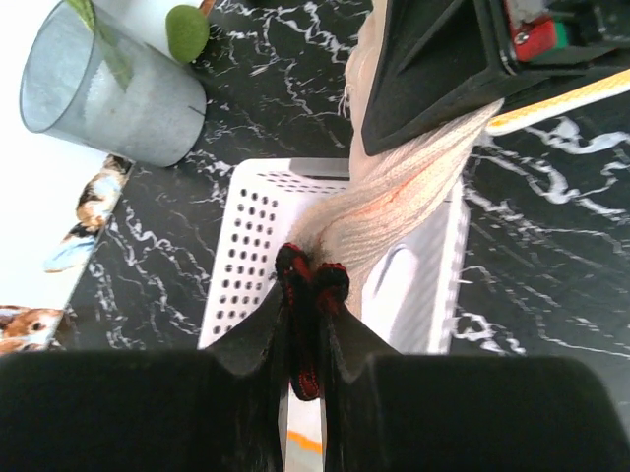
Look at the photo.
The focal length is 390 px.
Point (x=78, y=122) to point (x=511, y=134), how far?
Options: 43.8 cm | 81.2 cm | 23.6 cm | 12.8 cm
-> 43.8 cm
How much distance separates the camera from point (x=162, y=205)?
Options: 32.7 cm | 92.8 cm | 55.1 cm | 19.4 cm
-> 55.1 cm
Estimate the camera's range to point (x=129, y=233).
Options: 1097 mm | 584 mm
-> 584 mm
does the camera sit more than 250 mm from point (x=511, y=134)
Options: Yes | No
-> Yes
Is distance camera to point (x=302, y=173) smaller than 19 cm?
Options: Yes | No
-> No
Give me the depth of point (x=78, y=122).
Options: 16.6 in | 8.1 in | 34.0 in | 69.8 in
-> 16.6 in
